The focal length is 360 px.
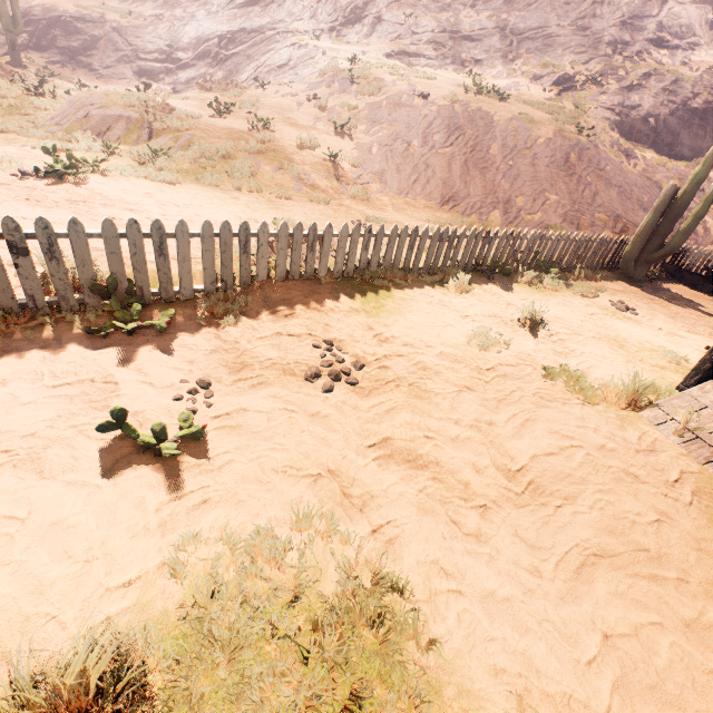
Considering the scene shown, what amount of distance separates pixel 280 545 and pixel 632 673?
2.28 metres

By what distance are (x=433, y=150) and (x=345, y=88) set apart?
20.0 feet

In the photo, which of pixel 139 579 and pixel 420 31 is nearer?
pixel 139 579

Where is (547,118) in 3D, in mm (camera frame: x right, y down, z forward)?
(8353, -10399, 15586)

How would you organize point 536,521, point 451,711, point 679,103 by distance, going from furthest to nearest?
point 679,103
point 536,521
point 451,711

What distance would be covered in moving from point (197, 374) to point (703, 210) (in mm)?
11732

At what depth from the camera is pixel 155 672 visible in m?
1.74

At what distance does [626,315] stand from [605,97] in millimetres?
19976

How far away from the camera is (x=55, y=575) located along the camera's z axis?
77.4 inches

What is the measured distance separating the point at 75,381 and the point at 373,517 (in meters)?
2.85

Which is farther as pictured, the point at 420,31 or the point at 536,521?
the point at 420,31

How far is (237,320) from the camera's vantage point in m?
4.45

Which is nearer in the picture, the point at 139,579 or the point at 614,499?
the point at 139,579

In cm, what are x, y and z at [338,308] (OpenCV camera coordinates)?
(-27, -70, 516)

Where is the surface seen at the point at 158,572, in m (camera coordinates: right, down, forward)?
(-1.16, 1.27, 2.10)

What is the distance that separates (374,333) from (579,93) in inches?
948

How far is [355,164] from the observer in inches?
488

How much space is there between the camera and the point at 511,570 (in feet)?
8.34

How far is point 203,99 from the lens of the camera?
15.1 m

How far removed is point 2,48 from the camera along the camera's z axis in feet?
82.3

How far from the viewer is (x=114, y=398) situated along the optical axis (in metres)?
3.13

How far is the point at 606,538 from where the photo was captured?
279 centimetres

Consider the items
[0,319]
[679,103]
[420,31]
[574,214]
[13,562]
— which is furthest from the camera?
[420,31]
